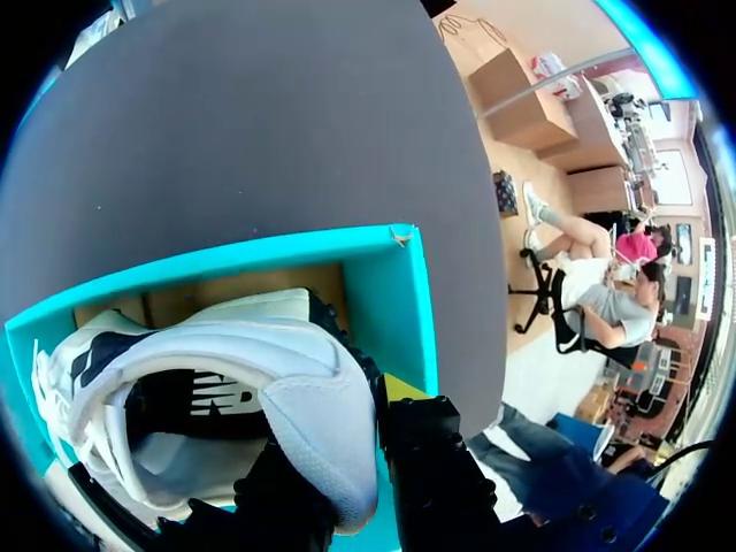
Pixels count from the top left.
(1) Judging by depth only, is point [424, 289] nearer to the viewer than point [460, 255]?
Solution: Yes
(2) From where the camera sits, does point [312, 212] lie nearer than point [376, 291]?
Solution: No
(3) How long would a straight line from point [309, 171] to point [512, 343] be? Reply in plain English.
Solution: Close to 1.728m.
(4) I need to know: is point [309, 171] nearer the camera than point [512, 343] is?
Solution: Yes
